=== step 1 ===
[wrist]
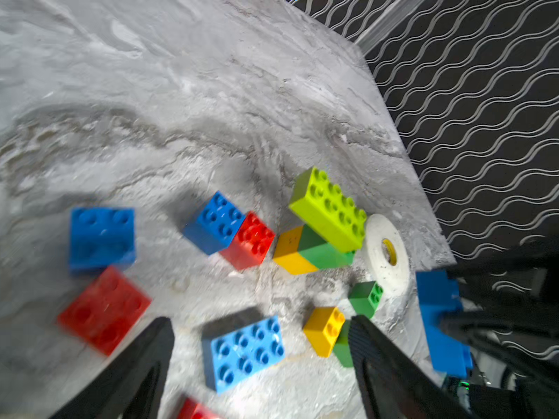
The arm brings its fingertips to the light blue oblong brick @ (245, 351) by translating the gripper 1.4 cm to the left, 9.1 cm down and 4.9 cm forward.
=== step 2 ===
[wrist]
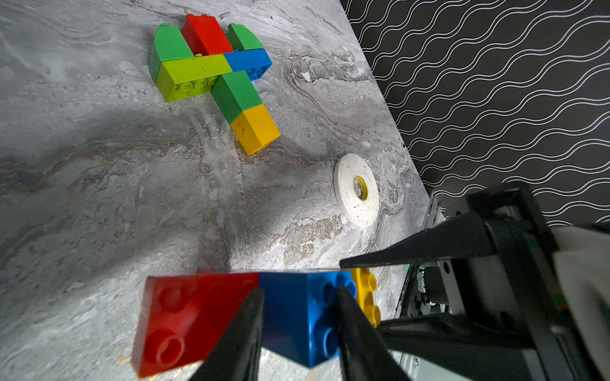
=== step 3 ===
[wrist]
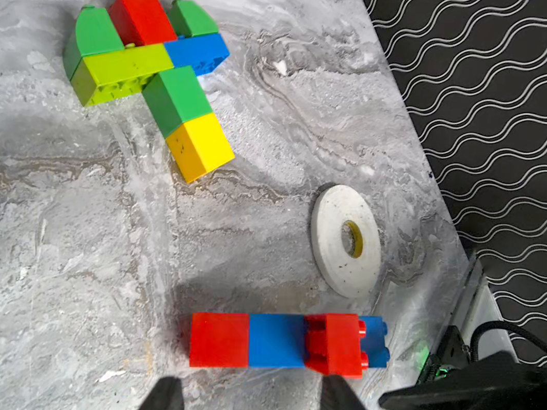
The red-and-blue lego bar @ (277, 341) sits 14.2 cm from the gripper's fingertips.
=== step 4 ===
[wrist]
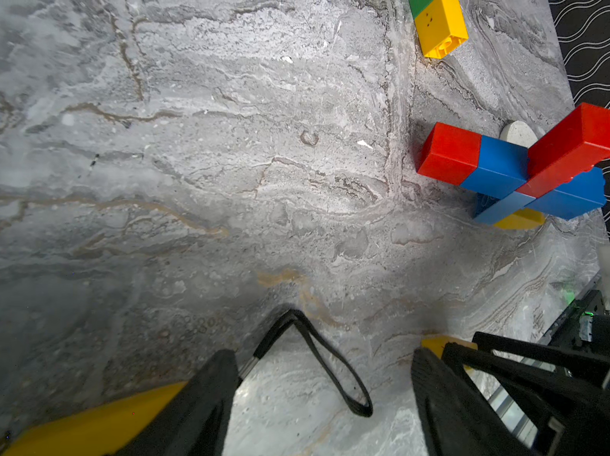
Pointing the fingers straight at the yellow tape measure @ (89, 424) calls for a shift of 8.5 cm to the left and 1.6 cm down.
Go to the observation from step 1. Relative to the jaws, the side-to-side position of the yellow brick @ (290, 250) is 2.7 cm to the right.
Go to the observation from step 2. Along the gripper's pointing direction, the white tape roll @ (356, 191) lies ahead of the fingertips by 26.3 cm.
